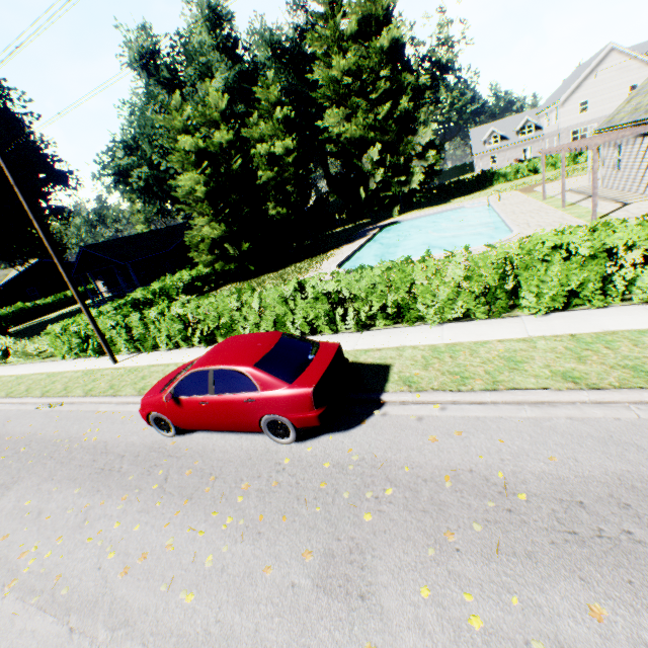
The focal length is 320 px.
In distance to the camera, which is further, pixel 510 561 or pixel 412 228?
pixel 412 228

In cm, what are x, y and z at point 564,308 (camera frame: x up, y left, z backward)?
(37, -567, -764)

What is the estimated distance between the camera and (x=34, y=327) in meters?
32.1

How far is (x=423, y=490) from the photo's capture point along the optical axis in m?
4.35

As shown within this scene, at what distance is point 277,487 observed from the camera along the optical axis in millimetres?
5059

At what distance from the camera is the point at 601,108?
1663 inches

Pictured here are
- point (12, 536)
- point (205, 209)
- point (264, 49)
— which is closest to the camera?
point (12, 536)

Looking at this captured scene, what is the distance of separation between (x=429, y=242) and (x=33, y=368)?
29.9m

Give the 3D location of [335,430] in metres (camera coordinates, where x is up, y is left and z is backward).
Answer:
(-1.96, -0.21, -5.95)

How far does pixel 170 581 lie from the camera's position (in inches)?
161

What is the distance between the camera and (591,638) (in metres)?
2.68

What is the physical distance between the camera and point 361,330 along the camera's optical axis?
31.0ft

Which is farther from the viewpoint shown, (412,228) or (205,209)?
(412,228)

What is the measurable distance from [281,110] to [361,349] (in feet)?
109

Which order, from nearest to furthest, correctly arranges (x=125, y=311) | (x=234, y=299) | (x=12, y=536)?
(x=12, y=536), (x=234, y=299), (x=125, y=311)

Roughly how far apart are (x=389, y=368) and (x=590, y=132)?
62.4 metres

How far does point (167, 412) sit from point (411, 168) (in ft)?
119

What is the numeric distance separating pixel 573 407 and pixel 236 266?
23.1m

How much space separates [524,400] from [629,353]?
2.11 meters

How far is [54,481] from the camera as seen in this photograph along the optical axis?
6809mm

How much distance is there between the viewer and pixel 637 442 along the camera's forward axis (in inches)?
164

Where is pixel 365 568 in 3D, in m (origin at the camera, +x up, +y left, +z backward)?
(-2.75, -0.46, -3.64)

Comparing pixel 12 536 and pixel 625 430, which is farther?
pixel 12 536
